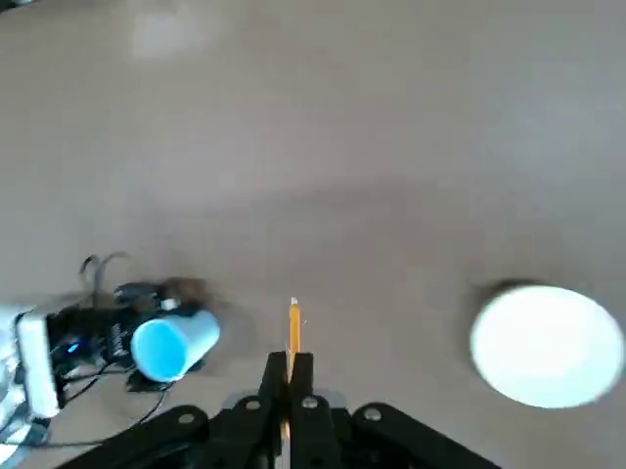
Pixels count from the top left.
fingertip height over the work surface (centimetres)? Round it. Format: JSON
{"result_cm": 28}

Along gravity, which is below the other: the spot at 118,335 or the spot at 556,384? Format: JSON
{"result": "spot at 556,384"}

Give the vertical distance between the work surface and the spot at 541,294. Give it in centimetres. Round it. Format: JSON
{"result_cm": 3}

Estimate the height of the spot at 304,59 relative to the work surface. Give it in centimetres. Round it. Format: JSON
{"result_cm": 0}

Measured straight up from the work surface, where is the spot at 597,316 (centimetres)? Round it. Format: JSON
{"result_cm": 4}

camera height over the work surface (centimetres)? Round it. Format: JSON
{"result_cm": 42}

